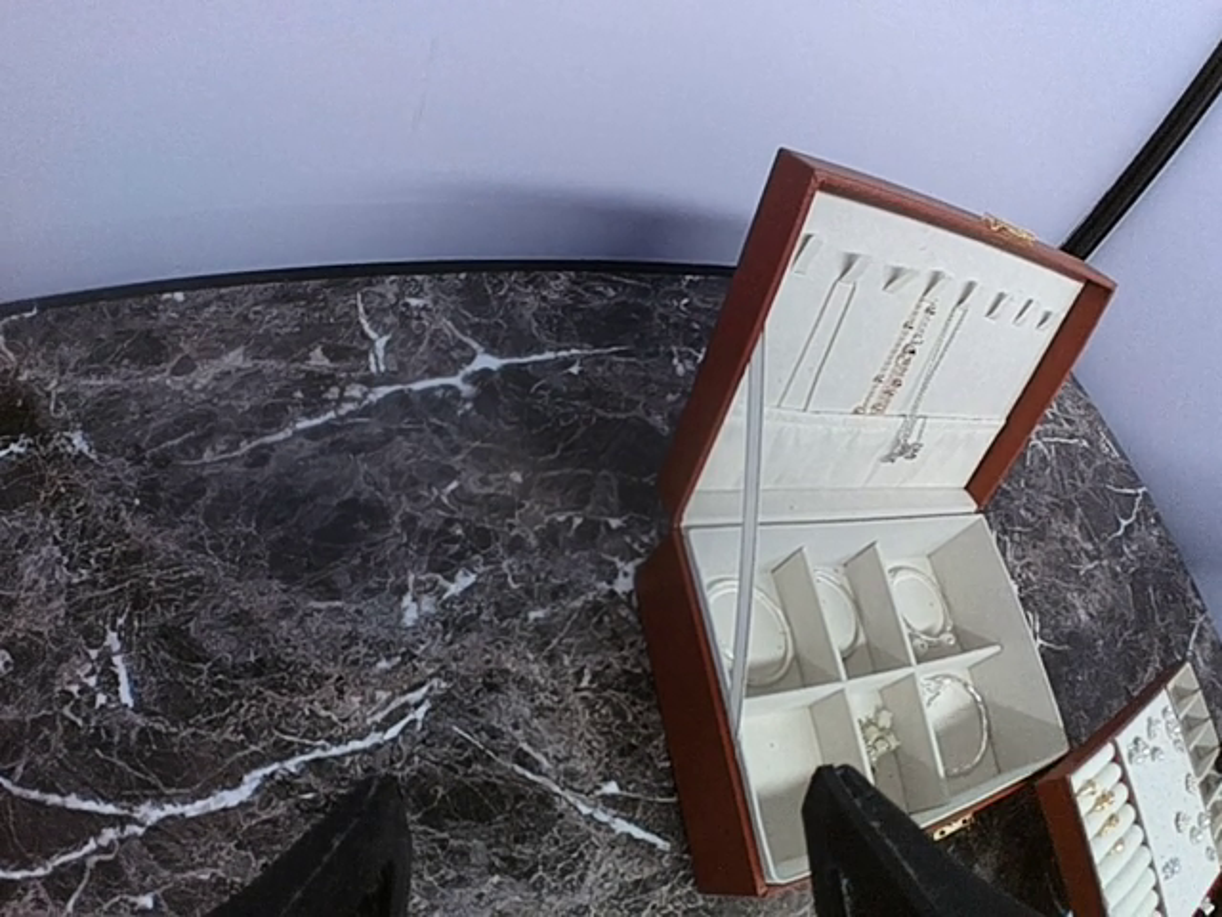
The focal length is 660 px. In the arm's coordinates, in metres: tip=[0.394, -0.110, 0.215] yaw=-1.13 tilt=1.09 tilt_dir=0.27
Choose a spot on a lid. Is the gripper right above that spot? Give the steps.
Lid: at (902, 333)
Going straight down, the gripper lands at: (466, 852)
Offset right in the picture ≈ 0.162 m
Offset up in the picture ≈ 0.205 m
Picture right, in the arm's axes = (cos(yaw), sin(yaw)) = (cos(-1.13), sin(-1.13)) = (0.427, -0.904)
Picture up, in the arm's axes = (-sin(yaw), cos(yaw)) = (0.904, 0.427)
Move = offset right × picture right + offset up × picture up = 0.162 × (0.427, -0.904) + 0.205 × (0.904, 0.427) = (0.254, -0.059) m
Goal = tip + move = (0.394, -0.110) + (0.254, -0.059) = (0.648, -0.169) m
Length of the move = √(0.254² + (-0.059)²) = 0.261 m
Lined up (within 0.02 m)? 0.261 ≥ 0.02, so no
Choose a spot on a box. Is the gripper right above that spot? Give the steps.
Box: at (791, 495)
Going straight down, the gripper lands at: (466, 852)
Offset right in the picture ≈ 0.145 m
Offset up in the picture ≈ 0.171 m
Picture right, in the arm's axes = (cos(yaw), sin(yaw)) = (cos(-1.13), sin(-1.13)) = (0.427, -0.904)
Picture up, in the arm's axes = (-sin(yaw), cos(yaw)) = (0.904, 0.427)
Move = offset right × picture right + offset up × picture up = 0.145 × (0.427, -0.904) + 0.171 × (0.904, 0.427) = (0.216, -0.058) m
Goal = tip + move = (0.394, -0.110) + (0.216, -0.058) = (0.610, -0.168) m
Length of the move = √(0.216² + (-0.058)²) = 0.224 m
Lined up (within 0.02 m)? 0.224 ≥ 0.02, so no
